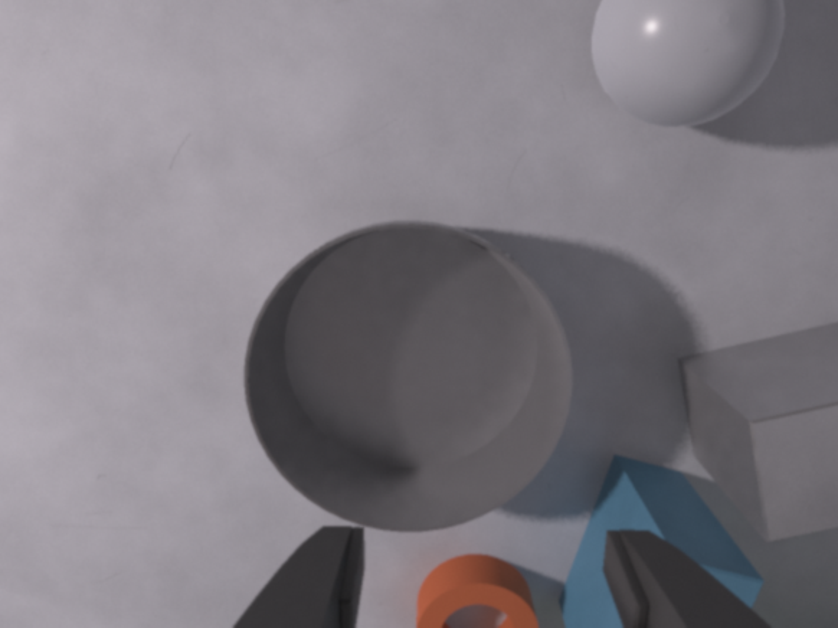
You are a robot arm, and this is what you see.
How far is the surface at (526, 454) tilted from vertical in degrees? 5
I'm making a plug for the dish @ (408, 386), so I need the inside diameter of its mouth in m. 0.109
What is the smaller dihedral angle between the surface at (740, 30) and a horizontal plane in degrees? 11
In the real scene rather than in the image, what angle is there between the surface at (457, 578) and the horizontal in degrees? 90
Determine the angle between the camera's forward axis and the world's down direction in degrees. 16
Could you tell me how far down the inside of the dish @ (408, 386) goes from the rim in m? 0.035
